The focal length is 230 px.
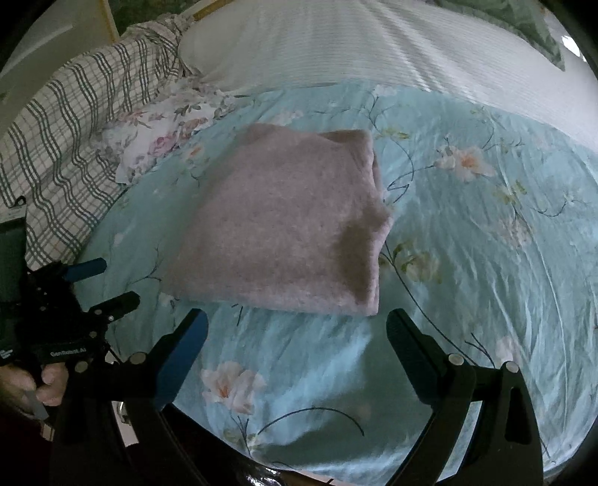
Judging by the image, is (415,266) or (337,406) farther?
(415,266)

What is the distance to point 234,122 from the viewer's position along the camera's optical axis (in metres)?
0.521

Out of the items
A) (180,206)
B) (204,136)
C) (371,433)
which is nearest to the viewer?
(371,433)

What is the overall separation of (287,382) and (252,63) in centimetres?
73.7

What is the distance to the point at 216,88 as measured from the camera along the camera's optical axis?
61.5cm

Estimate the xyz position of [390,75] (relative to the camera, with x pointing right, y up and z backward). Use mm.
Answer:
(232, 423, -415)

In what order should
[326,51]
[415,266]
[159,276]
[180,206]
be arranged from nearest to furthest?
[415,266] < [159,276] < [180,206] < [326,51]

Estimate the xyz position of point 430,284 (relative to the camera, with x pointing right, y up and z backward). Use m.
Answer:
(0.121, -0.034, -0.182)

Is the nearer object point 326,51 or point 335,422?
point 335,422

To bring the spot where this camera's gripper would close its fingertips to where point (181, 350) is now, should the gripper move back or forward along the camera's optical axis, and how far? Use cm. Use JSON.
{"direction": "back", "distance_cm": 5.2}

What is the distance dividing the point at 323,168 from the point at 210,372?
0.779ft

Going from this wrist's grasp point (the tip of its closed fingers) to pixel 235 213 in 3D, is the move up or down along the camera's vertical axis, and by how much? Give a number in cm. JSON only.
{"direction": "up", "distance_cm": 7.1}

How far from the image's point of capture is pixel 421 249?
0.689ft

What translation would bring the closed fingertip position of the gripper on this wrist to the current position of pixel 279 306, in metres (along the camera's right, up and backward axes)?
(-0.015, -0.012, -0.054)

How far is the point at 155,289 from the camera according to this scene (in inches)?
10.04

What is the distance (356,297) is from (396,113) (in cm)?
40.8

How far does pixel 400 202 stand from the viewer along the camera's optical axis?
0.264m

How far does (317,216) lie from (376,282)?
87mm

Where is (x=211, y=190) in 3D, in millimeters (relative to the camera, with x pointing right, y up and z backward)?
(-105, 69, -264)

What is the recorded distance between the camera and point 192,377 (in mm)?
179

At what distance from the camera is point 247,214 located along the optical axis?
230 mm

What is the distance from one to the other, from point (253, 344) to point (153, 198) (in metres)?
0.400

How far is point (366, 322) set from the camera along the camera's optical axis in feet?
0.606

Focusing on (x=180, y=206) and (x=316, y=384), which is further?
(x=180, y=206)

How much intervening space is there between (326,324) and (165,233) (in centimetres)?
28.6

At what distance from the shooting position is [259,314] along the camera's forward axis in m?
0.208

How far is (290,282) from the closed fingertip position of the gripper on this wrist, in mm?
58
